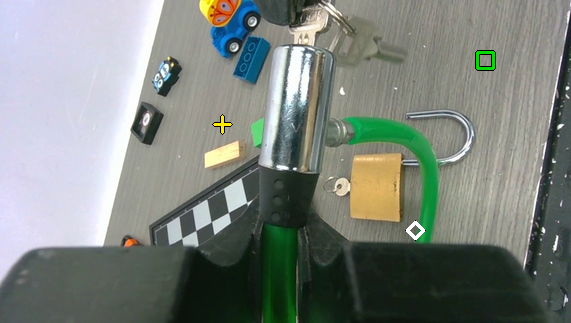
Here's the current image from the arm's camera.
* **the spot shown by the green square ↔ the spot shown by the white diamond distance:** 16.7 centimetres
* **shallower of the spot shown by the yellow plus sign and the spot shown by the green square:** The spot shown by the green square
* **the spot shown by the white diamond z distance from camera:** 27.2 centimetres
